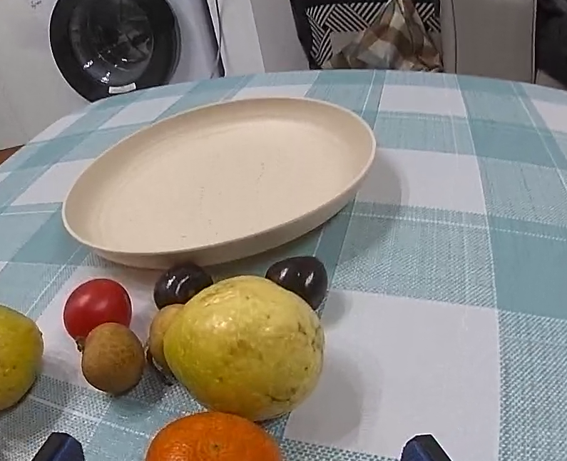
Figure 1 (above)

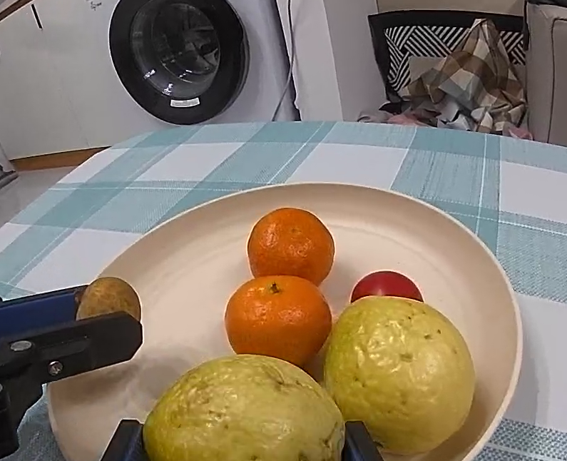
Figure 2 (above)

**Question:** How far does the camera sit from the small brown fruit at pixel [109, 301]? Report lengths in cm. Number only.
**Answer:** 16.4

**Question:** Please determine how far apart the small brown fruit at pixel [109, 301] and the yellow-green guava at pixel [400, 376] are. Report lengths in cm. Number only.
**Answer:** 11.5

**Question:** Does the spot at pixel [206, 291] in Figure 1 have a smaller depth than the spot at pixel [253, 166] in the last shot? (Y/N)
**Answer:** Y

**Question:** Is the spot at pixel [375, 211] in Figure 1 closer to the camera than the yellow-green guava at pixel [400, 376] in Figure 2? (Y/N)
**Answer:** N

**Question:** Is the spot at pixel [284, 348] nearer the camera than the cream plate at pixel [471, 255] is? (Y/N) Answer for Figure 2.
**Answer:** Y

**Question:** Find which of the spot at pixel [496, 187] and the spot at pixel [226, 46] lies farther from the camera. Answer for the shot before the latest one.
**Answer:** spot at pixel [226, 46]

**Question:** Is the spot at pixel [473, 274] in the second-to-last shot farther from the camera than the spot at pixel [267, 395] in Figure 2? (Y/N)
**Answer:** Y

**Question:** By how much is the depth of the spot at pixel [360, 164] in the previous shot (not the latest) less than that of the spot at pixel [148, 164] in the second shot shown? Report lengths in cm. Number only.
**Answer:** 15.8

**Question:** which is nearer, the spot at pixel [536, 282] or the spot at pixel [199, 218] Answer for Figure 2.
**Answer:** spot at pixel [536, 282]

